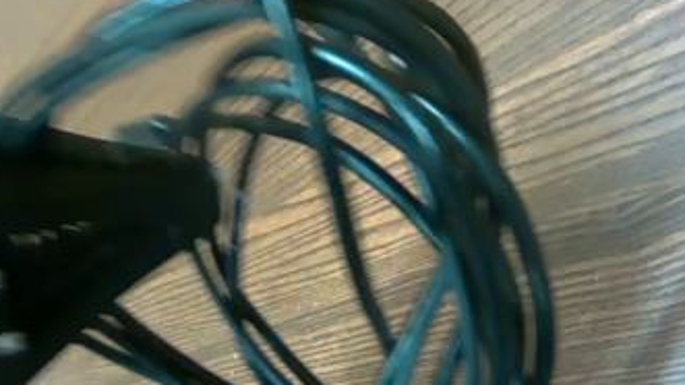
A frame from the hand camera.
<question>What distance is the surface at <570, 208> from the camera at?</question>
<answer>28.3 cm</answer>
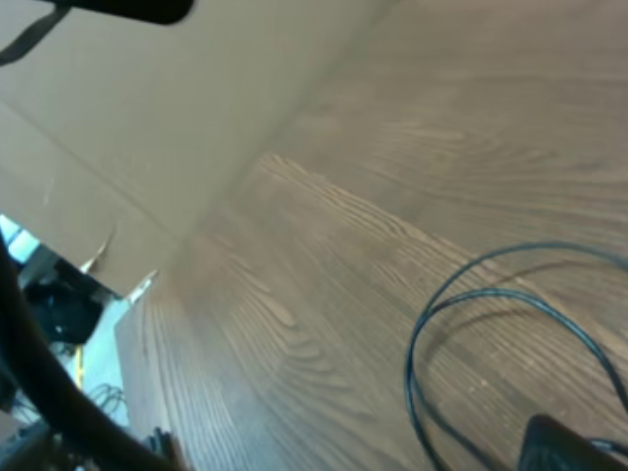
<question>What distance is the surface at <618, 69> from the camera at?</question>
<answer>52.4 cm</answer>
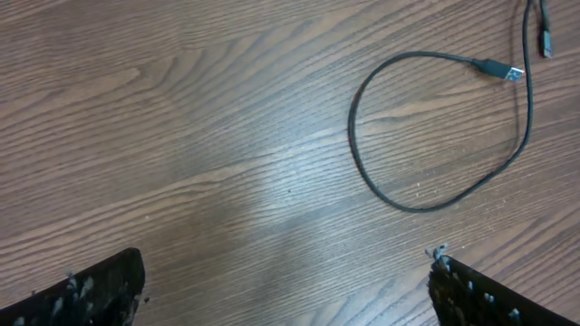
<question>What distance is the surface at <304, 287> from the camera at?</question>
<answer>28.6 cm</answer>
